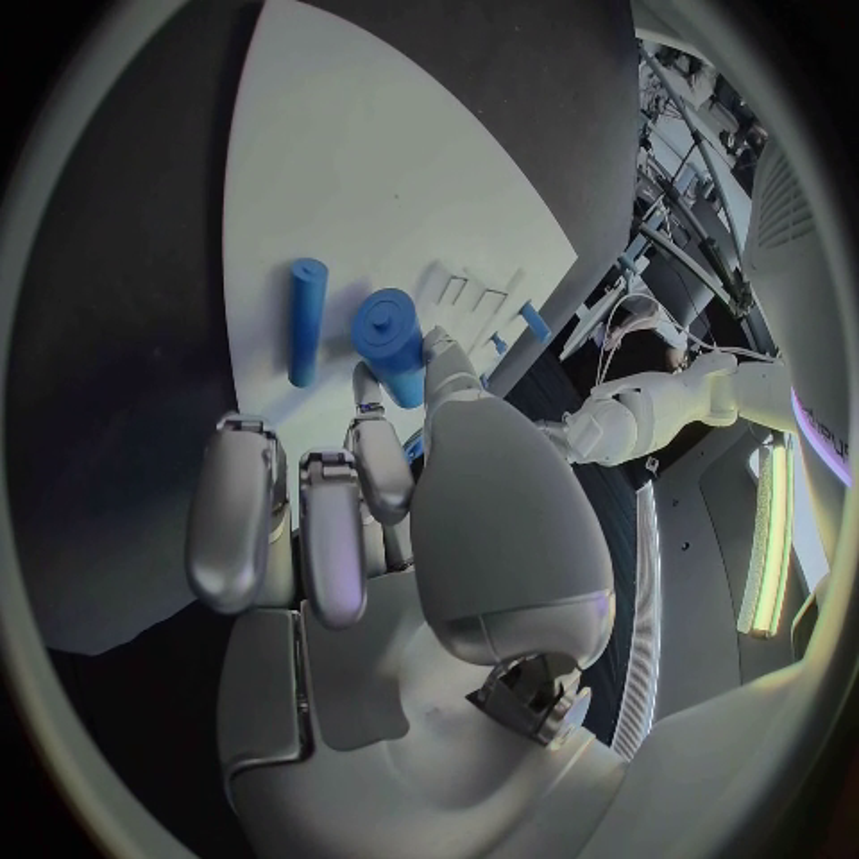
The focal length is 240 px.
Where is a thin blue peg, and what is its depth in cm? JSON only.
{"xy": [306, 321], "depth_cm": 8.5}
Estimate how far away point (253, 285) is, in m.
0.072
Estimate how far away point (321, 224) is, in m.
0.074
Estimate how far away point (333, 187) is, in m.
0.066
